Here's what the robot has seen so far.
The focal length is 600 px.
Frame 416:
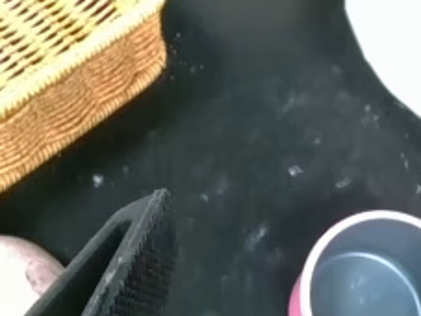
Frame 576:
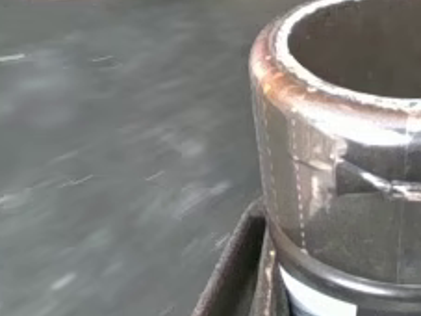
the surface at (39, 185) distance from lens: 19.6 cm
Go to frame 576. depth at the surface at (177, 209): 18.7 cm
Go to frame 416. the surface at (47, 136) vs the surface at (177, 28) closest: The surface at (47, 136)
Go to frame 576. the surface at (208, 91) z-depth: 17.4 cm
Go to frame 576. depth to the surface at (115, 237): 19.6 cm
